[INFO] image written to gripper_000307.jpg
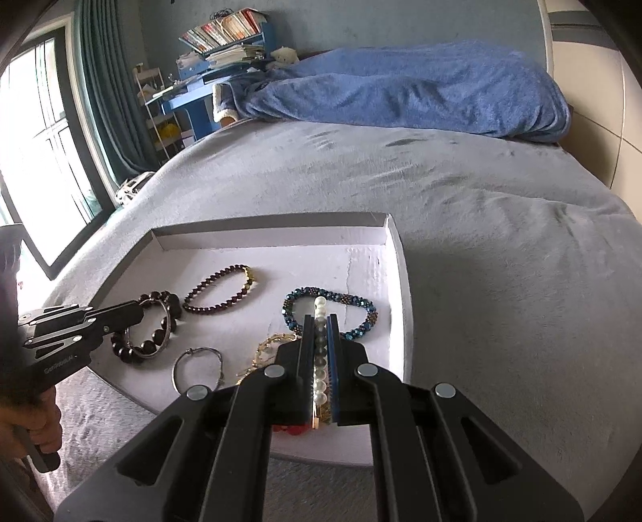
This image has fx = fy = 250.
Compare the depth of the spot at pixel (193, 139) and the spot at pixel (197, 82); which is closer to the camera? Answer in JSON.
{"result": "spot at pixel (197, 82)"}
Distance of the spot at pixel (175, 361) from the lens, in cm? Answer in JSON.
{"result_cm": 16.2}
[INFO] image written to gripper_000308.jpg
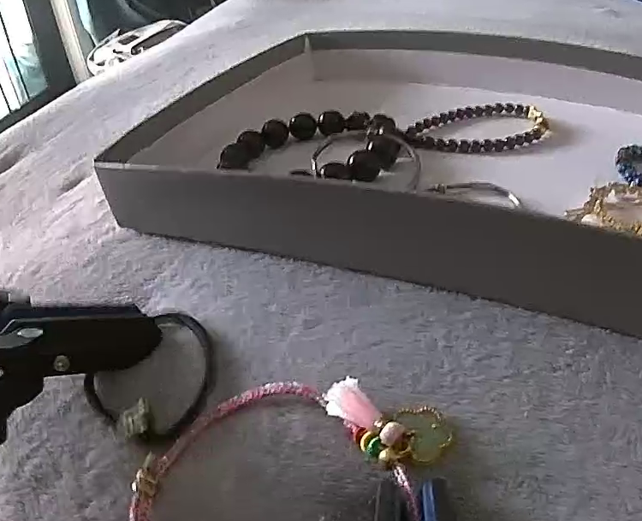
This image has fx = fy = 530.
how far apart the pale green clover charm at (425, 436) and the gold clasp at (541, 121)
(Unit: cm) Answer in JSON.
{"result_cm": 18.9}
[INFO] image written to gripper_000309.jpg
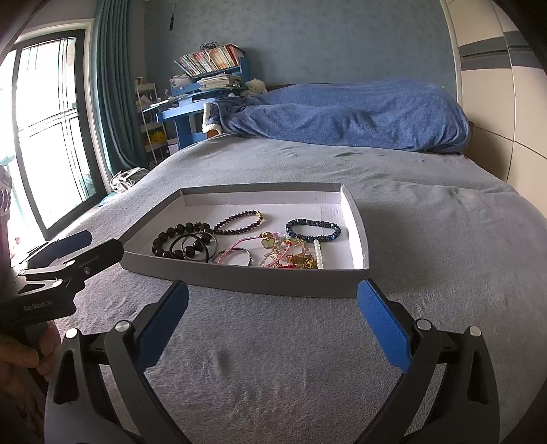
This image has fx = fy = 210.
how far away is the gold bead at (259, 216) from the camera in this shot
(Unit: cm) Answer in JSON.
{"result_cm": 30.3}
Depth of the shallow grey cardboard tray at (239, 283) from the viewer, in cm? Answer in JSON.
{"result_cm": 18.6}
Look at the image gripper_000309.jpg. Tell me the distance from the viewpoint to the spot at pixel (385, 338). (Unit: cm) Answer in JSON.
{"result_cm": 7.0}
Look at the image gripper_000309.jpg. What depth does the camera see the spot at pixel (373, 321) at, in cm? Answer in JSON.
{"result_cm": 8.5}
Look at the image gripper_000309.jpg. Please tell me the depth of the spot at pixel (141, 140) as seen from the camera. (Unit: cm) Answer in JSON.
{"result_cm": 174.3}
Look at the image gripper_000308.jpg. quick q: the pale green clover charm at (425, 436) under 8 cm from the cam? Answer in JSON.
{"result": false}
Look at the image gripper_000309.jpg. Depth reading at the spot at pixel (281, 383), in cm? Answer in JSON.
{"result_cm": 11.4}
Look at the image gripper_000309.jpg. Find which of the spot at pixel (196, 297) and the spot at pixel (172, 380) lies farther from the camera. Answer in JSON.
{"result": "spot at pixel (196, 297)"}
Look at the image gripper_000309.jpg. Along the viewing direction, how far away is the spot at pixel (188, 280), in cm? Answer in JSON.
{"result_cm": 20.0}
